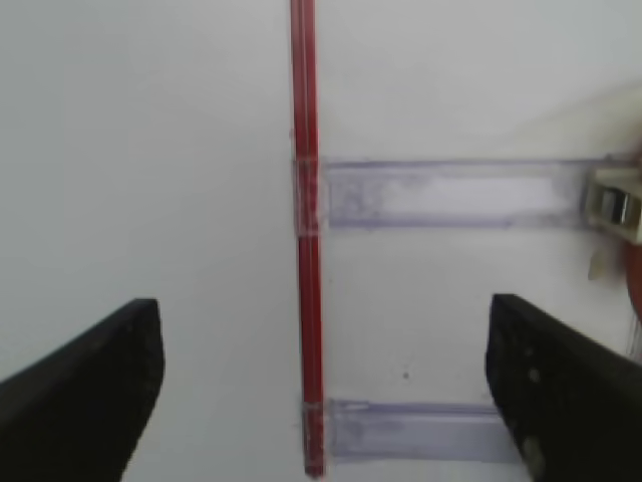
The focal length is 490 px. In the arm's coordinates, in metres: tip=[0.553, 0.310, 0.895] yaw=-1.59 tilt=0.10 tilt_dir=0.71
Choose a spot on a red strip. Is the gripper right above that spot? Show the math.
Red strip: at (304, 42)
Spot straight below the gripper: (339, 201)
Error right in the picture: about -0.016 m
Error up in the picture: about 0.073 m
Picture right, in the arm's axes = (cos(yaw), sin(yaw)) = (cos(-1.59), sin(-1.59)) = (-0.019, -1.000)
Picture up, in the arm's axes = (-sin(yaw), cos(yaw)) = (1.000, -0.019)
Move = error right * picture right + error up * picture up = -0.016 * (-0.019, -1.000) + 0.073 * (1.000, -0.019) = (0.073, 0.015) m
Goal = tip + move = (0.553, 0.310) + (0.073, 0.015) = (0.626, 0.325) m
Length of the move = sqrt(0.073^2 + 0.015^2) = 0.075 m
Lined up (within 0.02 m)? 0.075 >= 0.02, so no
